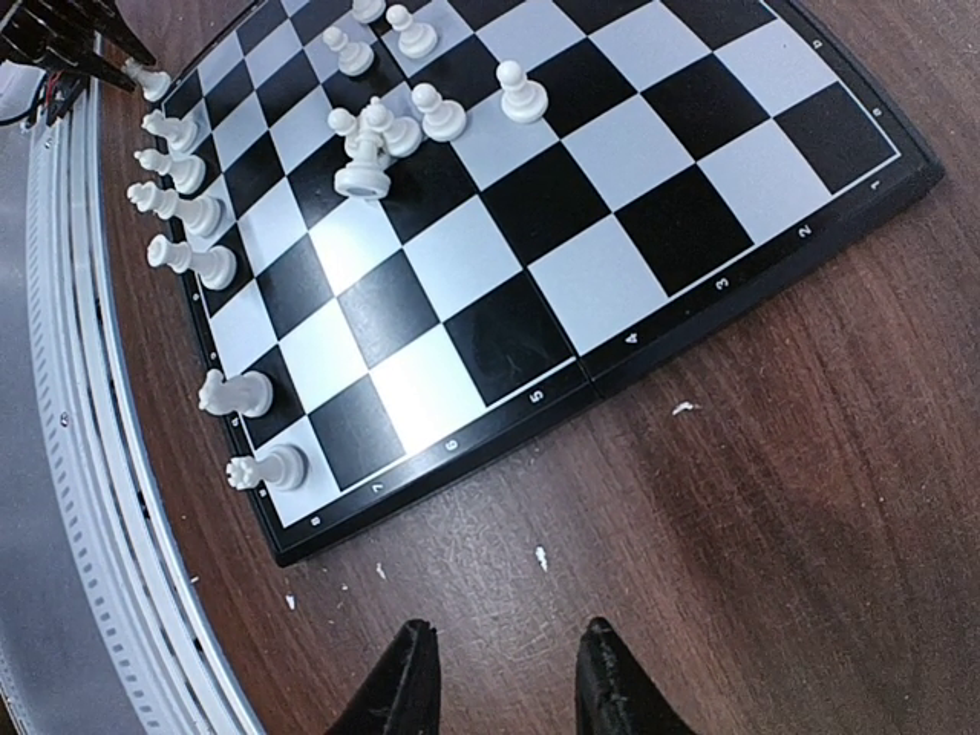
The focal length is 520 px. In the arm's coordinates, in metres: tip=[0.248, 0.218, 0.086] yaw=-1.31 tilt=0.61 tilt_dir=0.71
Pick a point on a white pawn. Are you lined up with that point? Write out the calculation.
White pawn: at (525, 98)
Going straight down, the gripper lands at: (573, 553)
Error right in the image ~ -0.005 m
Error up in the image ~ 0.148 m
Image right, in the arm's axes = (cos(yaw), sin(yaw)) = (cos(-1.31), sin(-1.31)) = (0.258, -0.966)
Image up, in the arm's axes = (-sin(yaw), cos(yaw)) = (0.966, 0.258)
Move = error right * image right + error up * image up = -0.005 * (0.258, -0.966) + 0.148 * (0.966, 0.258) = (0.142, 0.043) m
Target = tip + move = (0.248, 0.218) + (0.142, 0.043) = (0.390, 0.261) m
Distance to move = sqrt(0.142**2 + 0.043**2) = 0.148 m
Lined up (within 0.02 m)? 0.148 >= 0.02, so no
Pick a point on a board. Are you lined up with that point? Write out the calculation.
Board: at (712, 149)
Going straight down, the gripper lands at: (573, 553)
Error right in the image ~ 0.053 m
Error up in the image ~ 0.126 m
Image right, in the arm's axes = (cos(yaw), sin(yaw)) = (cos(-1.31), sin(-1.31)) = (0.258, -0.966)
Image up, in the arm's axes = (-sin(yaw), cos(yaw)) = (0.966, 0.258)
Move = error right * image right + error up * image up = 0.053 * (0.258, -0.966) + 0.126 * (0.966, 0.258) = (0.135, -0.019) m
Target = tip + move = (0.248, 0.218) + (0.135, -0.019) = (0.383, 0.199) m
Distance to move = sqrt(0.135**2 + (-0.019)**2) = 0.136 m
Lined up (within 0.02 m)? 0.136 >= 0.02, so no
